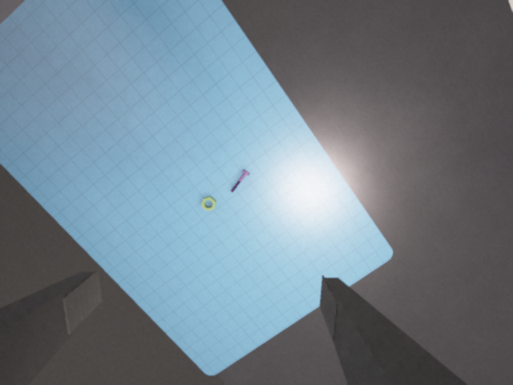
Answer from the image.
<question>In the direction the fingers point, how far is the bolt ahead of the jaws?</question>
<answer>around 26.2 cm</answer>
<question>TCP to the spot at column 355, row 76, side/vertical/depth components?</question>
<answer>right by 15.9 cm, up by 15.1 cm, forward by 27.8 cm</answer>
<question>What does the arm have to do, in the gripper's frame, to bring its fingertips to the spot at column 343, row 153?</question>
<answer>right by 14.9 cm, up by 4.3 cm, forward by 27.7 cm</answer>
<question>left or right of the gripper, the nut?</question>
<answer>left</answer>
<question>need to line the fingers up with the spot at column 152, row 240, which way, left or right?</question>
<answer>left</answer>
<question>How much reach is still needed along the approach axis to get level with the nut?</question>
<answer>around 26.3 cm</answer>
<question>Looking through the gripper camera, what's the vertical distance between the gripper's aim line and the bolt?</question>
<answer>up by 0.5 cm</answer>
